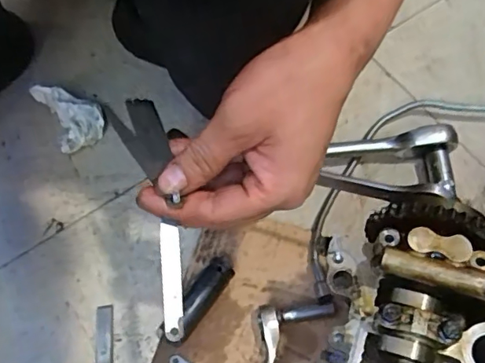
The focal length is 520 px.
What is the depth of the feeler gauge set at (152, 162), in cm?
30.7
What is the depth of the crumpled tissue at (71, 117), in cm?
52.1
